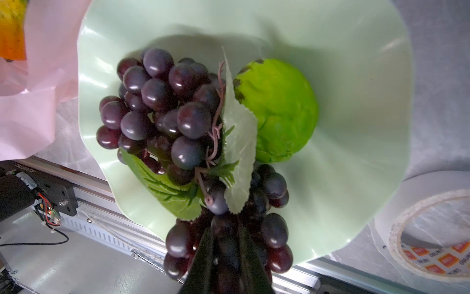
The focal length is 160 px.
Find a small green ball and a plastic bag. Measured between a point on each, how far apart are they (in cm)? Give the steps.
Small green ball: at (273, 89), depth: about 8.8 cm
Plastic bag: at (40, 83), depth: about 12.5 cm
Difference across the image: about 16.9 cm
Depth difference = 12.5 - 8.8 = 3.7 cm
Distance = sqrt(difference across the image^2 + depth difference^2) = sqrt(16.9^2 + 3.7^2) = 17.3 cm
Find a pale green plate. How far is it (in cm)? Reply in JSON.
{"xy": [345, 40], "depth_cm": 8.7}
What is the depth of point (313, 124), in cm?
10.0
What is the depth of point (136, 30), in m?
0.113
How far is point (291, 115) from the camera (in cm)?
9.2
